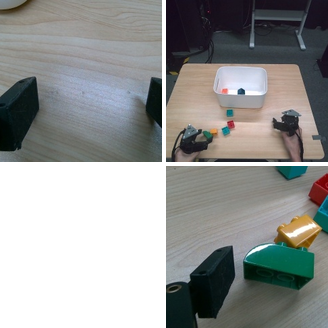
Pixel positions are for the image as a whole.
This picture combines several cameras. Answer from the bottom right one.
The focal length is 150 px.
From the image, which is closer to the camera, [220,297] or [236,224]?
[220,297]

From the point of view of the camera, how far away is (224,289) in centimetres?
8.2

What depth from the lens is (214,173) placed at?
192 millimetres

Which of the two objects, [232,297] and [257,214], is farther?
[257,214]

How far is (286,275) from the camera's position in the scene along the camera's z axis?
0.329 feet

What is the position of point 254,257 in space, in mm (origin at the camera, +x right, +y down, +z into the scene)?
(5, 7, 97)

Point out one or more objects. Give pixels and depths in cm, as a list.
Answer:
- green brick [279,266]: 9.4 cm
- orange brick [298,231]: 11.1 cm

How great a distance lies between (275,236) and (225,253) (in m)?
0.073

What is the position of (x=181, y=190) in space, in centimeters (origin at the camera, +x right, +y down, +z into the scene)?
(-7.1, -6.2, 17.3)

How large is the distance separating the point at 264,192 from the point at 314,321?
147 mm

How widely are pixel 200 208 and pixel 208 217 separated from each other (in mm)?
16

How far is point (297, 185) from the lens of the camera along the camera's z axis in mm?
187

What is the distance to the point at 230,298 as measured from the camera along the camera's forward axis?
115 millimetres

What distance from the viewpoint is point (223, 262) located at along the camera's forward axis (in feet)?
0.269

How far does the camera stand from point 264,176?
0.193 meters

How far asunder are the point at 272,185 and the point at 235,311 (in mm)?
152

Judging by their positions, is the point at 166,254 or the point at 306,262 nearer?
the point at 306,262

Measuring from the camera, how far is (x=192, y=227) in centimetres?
14.9
